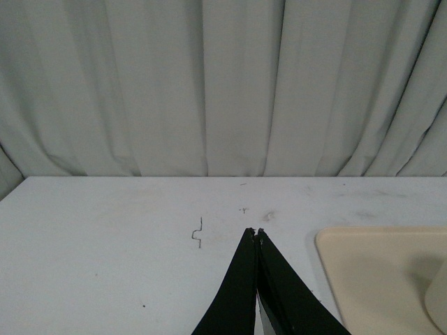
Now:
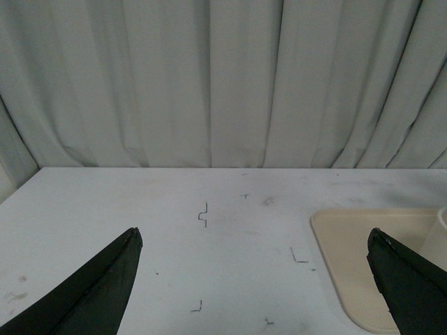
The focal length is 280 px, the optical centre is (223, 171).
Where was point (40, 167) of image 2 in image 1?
[25, 176]
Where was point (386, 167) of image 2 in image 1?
[397, 175]
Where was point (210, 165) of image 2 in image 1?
[207, 174]
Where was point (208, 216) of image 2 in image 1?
[203, 235]
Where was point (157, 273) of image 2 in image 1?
[144, 305]
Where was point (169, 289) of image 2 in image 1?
[156, 325]
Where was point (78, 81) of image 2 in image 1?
[59, 86]
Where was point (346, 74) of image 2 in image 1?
[355, 76]
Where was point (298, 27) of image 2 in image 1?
[302, 25]
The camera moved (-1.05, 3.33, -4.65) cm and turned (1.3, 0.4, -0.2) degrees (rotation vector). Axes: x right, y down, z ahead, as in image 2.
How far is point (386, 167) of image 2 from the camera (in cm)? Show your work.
Match in image 1: (397, 175)
Lens distortion: small
With the camera's turn undone = (397, 175) rotated by (-1.3, -0.4, 0.2) degrees = (394, 182)
Shift in y = 182 - 167 = 15 px
Pixels from centre = 182 - 171 = 11 px
Depth = (focal length × move down - pixels from centre × move ahead) / shift = (280 × 3.33 - 11 × (-4.65)) / 15 = (932.4 - (-51.15)) / 15 = 983.55 / 15 = 65.6 cm
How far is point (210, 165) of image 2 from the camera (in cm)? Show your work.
Match in image 1: (207, 174)
Lens distortion: small
With the camera's turn undone = (207, 174) rotated by (-1.3, -0.4, 0.2) degrees = (205, 180)
Shift in y = 180 - 165 = 15 px
Pixels from centre = 180 - 171 = 9 px
Depth = (focal length × move down - pixels from centre × move ahead) / shift = (280 × 3.33 - 9 × (-4.65)) / 15 = (932.4 - (-41.85)) / 15 = 974.25 / 15 = 65.0 cm
